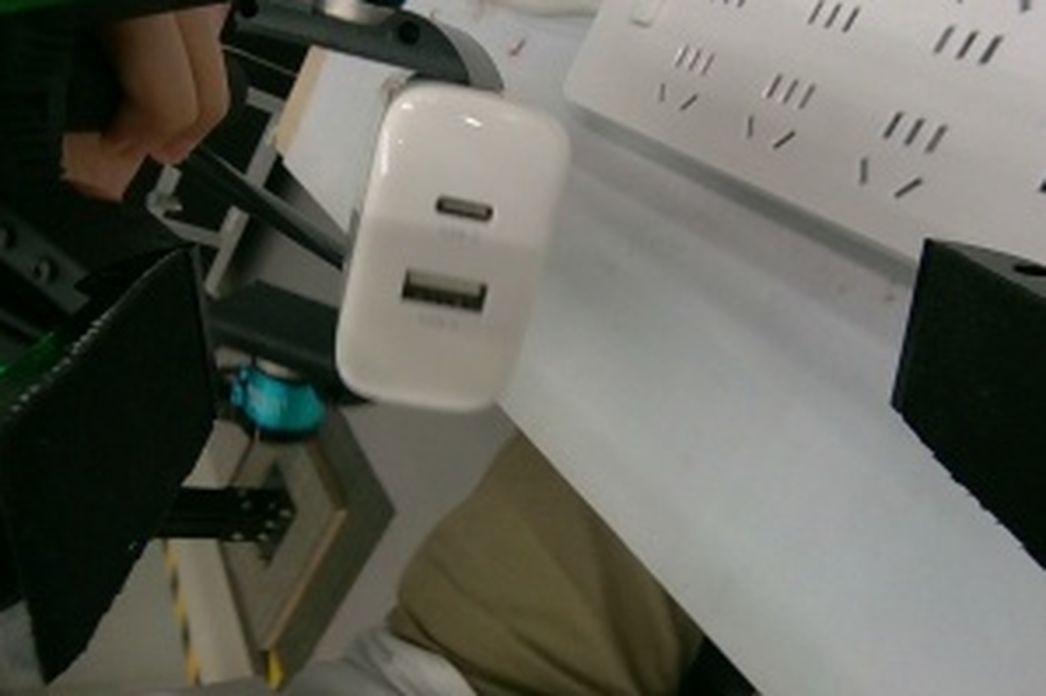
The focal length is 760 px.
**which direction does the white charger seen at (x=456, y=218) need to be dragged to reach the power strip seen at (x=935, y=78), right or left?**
right

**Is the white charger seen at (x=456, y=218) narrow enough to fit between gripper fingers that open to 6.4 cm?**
yes

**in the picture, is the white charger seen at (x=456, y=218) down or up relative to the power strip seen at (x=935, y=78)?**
down

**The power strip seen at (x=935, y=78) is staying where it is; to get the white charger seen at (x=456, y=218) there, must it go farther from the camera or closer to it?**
farther

